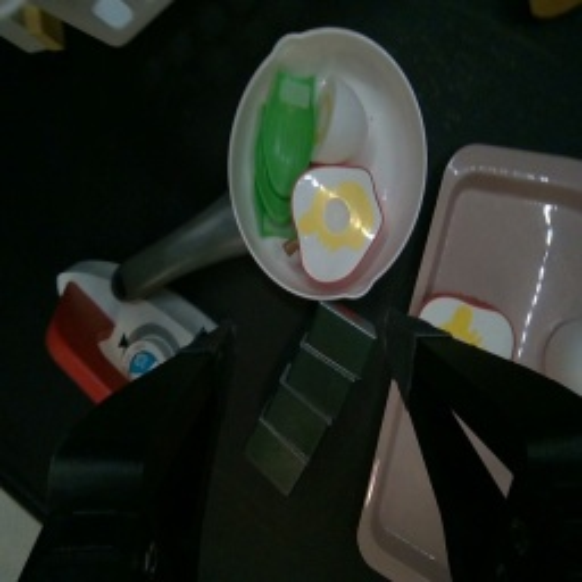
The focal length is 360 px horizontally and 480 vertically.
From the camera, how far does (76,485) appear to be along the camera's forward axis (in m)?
0.06

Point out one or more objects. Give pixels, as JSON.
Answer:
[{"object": "white bowl", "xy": [398, 112]}, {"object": "green sushi roll", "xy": [287, 139]}, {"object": "pink tray", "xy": [487, 458]}]

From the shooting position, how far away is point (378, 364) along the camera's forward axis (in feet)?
0.71

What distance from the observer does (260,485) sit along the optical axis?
0.24 metres

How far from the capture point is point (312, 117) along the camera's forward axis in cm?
17.9

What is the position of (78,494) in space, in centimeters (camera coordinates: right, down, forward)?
(-3.3, 2.4, 5.5)

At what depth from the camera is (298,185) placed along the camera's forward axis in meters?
0.18

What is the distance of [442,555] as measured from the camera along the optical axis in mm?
214

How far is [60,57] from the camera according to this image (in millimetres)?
250

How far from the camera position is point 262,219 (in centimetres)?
19.2
